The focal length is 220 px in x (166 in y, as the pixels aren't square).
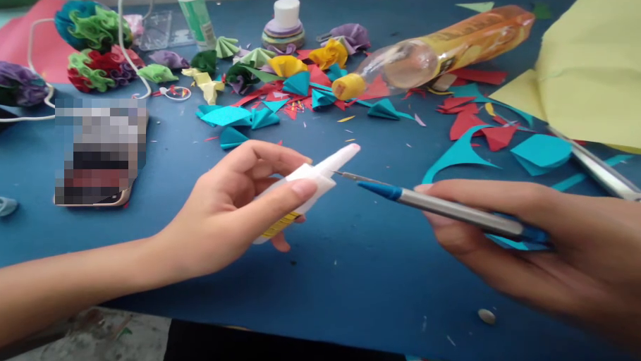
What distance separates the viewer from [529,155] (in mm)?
269

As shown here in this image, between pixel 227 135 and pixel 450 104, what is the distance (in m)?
0.247

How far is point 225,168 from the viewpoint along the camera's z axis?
120mm

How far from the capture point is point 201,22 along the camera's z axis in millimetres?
225

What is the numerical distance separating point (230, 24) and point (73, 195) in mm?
422

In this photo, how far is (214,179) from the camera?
0.117 m

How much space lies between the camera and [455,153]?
0.259 meters

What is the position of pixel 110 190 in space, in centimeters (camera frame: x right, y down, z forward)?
(-20.6, 1.6, 17.5)

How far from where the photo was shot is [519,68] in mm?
330

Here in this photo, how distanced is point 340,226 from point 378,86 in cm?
22.0

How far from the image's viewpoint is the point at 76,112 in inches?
7.16

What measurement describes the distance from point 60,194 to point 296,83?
29.7cm

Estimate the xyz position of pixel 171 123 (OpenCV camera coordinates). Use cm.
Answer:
(-17.9, -9.0, 22.5)

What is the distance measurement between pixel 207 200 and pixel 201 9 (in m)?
0.310

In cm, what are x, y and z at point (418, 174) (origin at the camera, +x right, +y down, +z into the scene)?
(8.7, -0.9, 25.0)

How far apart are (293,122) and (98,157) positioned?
0.229 metres

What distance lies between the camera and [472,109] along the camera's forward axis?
292 mm

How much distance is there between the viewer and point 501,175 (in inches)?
10.56
